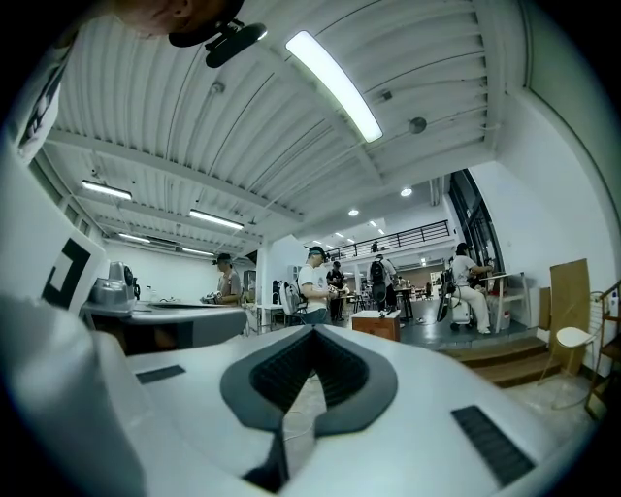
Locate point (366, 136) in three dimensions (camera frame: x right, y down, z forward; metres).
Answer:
(0.535, -1.149, 1.193)

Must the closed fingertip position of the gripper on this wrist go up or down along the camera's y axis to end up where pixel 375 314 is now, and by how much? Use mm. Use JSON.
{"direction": "down", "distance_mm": 803}

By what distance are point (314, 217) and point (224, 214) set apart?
6.928 ft

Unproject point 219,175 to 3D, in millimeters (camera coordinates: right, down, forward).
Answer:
(-1478, -1209, 1942)

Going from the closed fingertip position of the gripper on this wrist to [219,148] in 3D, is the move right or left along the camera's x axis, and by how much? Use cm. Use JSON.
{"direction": "left", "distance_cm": 121.0}

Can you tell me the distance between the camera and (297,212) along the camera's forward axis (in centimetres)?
323.1

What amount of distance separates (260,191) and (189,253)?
3949mm

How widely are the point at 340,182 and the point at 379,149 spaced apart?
842 mm

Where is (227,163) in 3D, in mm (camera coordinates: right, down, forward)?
(-1233, -1270, 1755)

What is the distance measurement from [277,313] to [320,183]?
9.980 ft

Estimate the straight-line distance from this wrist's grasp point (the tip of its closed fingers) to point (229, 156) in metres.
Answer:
2.355

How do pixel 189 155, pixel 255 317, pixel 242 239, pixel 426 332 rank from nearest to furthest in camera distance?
pixel 189 155, pixel 426 332, pixel 255 317, pixel 242 239

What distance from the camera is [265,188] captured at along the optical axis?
2.386 meters

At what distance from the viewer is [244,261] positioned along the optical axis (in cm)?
551.6

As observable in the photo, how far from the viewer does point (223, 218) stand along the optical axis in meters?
2.714

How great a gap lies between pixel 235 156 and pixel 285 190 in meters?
1.025

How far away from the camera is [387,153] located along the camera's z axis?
67.35 inches

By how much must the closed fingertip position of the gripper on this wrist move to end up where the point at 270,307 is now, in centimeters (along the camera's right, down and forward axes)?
(-98.0, 124.8, 309.5)

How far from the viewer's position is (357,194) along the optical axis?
95.17 inches

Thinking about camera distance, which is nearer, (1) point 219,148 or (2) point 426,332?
(1) point 219,148

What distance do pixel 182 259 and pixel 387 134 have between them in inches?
244.86

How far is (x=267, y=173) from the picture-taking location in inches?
80.54

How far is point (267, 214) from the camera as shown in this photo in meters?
3.231

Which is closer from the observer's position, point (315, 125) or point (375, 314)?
point (315, 125)

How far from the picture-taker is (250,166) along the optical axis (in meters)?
1.884

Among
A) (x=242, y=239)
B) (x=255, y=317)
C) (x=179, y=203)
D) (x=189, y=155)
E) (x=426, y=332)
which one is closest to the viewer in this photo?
(x=189, y=155)

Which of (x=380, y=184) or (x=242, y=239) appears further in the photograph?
(x=242, y=239)
